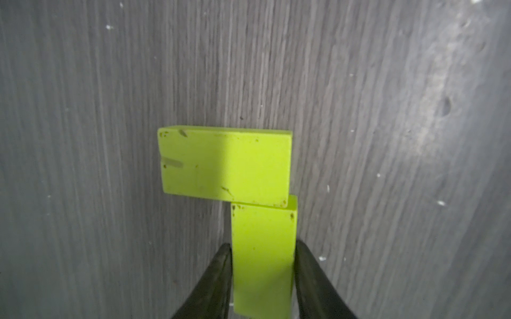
### To get the lime green block at (x=262, y=226) straight ahead of the gripper, up or down in its camera view?
Up.

